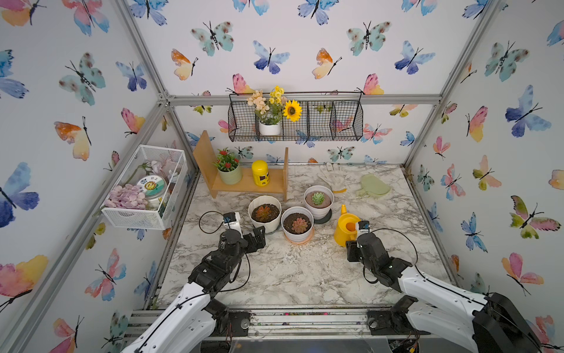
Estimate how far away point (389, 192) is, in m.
1.109
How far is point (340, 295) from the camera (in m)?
0.817
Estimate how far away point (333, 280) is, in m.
0.850
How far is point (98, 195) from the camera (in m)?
0.609
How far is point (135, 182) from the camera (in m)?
0.670
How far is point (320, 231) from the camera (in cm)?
97.8
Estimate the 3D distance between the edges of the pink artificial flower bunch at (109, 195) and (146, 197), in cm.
8.7
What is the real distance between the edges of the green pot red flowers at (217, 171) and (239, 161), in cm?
10.4
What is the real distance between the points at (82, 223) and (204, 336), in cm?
42.9
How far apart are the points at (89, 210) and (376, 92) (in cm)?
107.7
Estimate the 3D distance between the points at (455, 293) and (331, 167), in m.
0.825
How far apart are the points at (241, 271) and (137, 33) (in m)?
0.924
